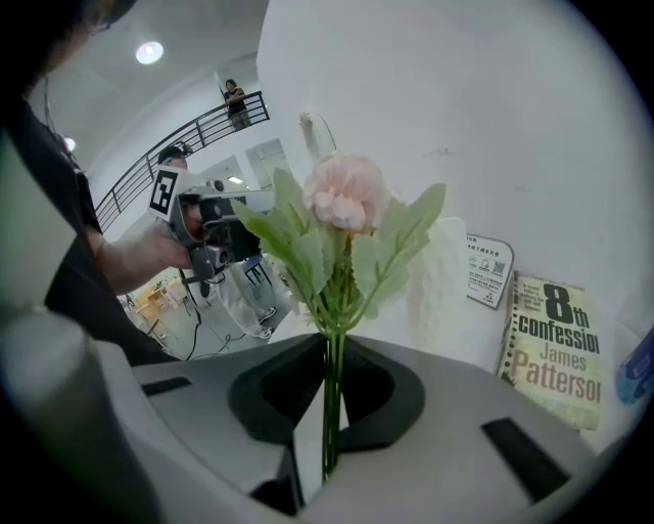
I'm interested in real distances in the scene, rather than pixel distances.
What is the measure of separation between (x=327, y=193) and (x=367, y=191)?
27mm

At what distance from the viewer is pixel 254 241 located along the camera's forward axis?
212mm

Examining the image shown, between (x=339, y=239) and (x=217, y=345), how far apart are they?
2.271 meters

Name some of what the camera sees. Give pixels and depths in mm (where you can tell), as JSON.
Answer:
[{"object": "Patterson paperback", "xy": [552, 347]}, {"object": "pink flowers", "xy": [345, 193], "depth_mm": 96}, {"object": "frosted white vase", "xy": [439, 276]}]

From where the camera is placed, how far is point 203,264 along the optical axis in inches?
6.45

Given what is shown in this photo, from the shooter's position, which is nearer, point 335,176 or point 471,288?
point 335,176

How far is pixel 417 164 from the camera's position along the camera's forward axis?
1.337 ft

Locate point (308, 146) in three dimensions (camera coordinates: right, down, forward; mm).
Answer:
(-181, -952, 1151)

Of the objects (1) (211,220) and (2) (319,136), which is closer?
(1) (211,220)

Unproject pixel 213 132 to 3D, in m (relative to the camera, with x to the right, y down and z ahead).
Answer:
(-2.655, -2.860, 2.422)

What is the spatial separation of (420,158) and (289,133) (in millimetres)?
2103

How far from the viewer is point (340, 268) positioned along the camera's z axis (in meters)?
0.098

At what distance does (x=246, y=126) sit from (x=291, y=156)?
186.1cm

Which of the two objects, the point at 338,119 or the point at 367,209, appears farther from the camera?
the point at 338,119

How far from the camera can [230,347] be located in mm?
1449

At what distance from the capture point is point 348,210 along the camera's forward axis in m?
0.094

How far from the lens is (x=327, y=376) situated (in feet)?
0.294

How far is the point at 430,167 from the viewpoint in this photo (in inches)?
14.52
